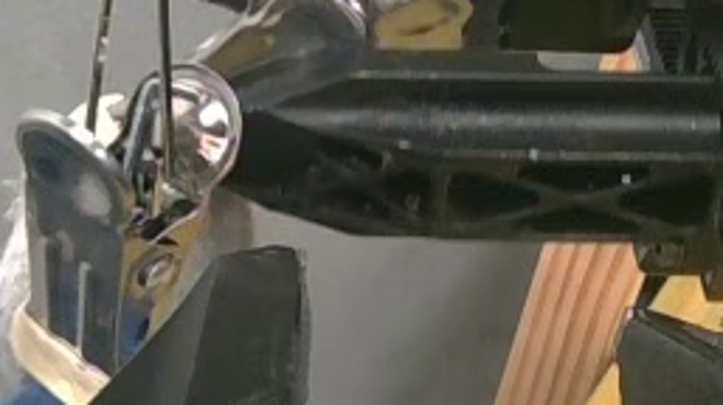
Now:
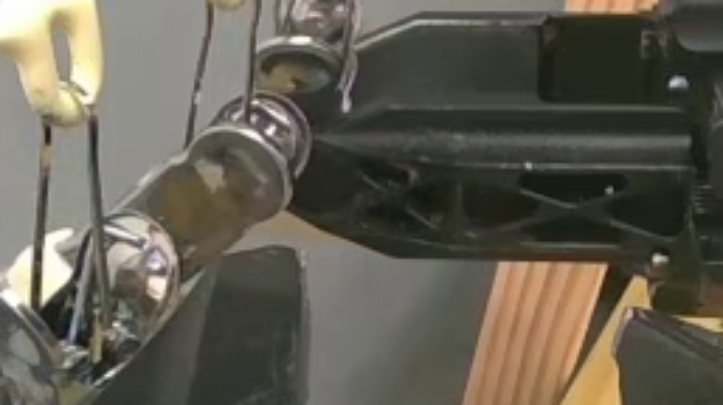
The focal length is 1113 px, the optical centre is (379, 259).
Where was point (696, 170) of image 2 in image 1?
moved
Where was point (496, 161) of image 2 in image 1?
moved
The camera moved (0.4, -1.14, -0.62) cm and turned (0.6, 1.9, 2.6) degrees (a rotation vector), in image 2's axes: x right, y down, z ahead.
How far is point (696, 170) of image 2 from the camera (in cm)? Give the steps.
Match in image 1: it moved, so can't triangulate
Estimated depth ~ 15.0 cm
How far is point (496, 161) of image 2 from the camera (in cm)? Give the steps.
Match in image 1: it moved, so can't triangulate
Estimated depth ~ 15.0 cm
